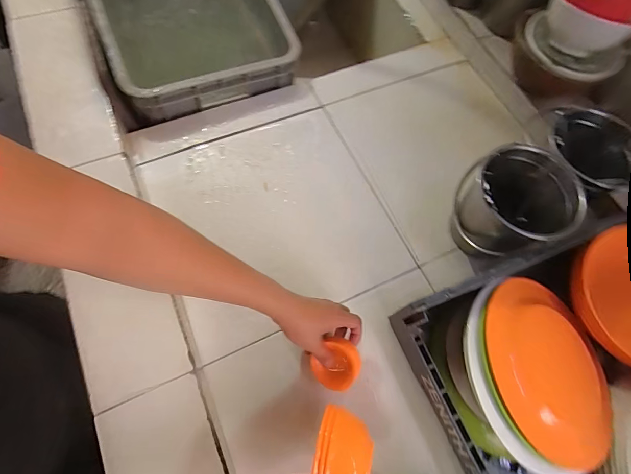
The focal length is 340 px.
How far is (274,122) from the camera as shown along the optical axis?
705 mm

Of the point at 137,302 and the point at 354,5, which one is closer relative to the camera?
the point at 137,302

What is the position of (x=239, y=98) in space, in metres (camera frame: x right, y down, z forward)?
(-0.163, -0.297, 0.717)

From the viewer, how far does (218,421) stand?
18.70 inches

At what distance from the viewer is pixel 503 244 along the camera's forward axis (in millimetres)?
522

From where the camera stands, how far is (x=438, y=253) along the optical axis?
606 mm

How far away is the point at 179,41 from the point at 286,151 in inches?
16.52

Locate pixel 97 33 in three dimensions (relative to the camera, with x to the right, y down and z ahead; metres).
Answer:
(-0.422, -0.393, 0.649)

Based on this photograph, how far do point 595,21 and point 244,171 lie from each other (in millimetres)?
671

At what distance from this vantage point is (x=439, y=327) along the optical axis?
1.734 feet

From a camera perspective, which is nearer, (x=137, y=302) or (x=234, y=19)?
(x=137, y=302)

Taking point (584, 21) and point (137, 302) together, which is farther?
point (584, 21)

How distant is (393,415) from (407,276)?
219 millimetres

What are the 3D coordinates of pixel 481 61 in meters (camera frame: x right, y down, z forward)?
(0.387, -0.409, 0.781)

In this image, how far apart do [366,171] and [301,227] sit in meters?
0.175

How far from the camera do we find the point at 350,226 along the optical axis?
24.53 inches

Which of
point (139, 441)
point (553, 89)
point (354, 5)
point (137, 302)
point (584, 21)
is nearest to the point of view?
point (139, 441)

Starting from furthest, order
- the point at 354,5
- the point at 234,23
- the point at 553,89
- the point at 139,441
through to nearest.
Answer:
the point at 354,5 > the point at 234,23 > the point at 553,89 > the point at 139,441

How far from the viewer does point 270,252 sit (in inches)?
23.49

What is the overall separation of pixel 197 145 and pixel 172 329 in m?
0.362

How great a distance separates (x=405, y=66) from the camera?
2.547 ft

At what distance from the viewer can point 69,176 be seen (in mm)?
282

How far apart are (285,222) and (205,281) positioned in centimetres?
27.1
